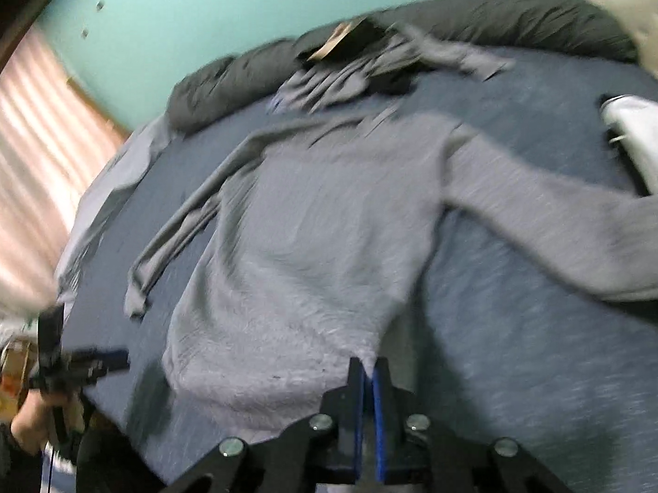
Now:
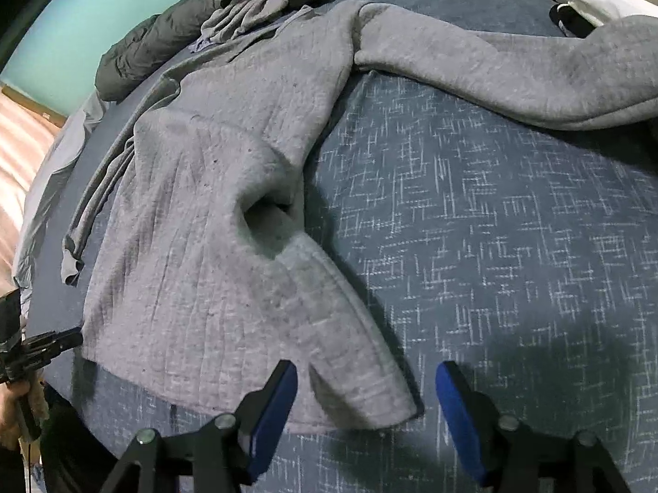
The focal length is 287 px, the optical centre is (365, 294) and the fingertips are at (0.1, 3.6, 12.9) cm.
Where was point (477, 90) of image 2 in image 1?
[543, 253]
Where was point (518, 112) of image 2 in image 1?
[570, 279]
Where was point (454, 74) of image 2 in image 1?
[528, 233]
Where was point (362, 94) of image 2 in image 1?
[452, 235]
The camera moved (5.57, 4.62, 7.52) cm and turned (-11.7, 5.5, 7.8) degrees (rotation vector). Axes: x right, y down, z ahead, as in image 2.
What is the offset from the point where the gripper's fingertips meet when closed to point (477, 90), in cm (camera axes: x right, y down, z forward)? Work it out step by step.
In image 1: (543, 253)
Lens distortion: too large to triangulate
Estimated depth ≈ 16.7 cm
Right of the camera ≈ 8.6 cm
Down from the camera ≈ -15.8 cm
From the fingertips = (right, down, depth) - fingertips = (8.6, -15.8, 16.7) - (0.1, 3.6, 12.9) = (8.5, -19.4, 3.8) cm
Between the fingers? no
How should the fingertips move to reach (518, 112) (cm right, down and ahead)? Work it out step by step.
In image 1: (570, 279)
Lens distortion: too large to triangulate
Estimated depth ≈ 15.3 cm
Right of the camera ≈ 11.0 cm
Down from the camera ≈ -13.2 cm
From the fingertips = (right, down, depth) - fingertips = (11.0, -13.2, 15.3) - (0.1, 3.6, 12.9) = (10.9, -16.8, 2.4) cm
Between the fingers? no
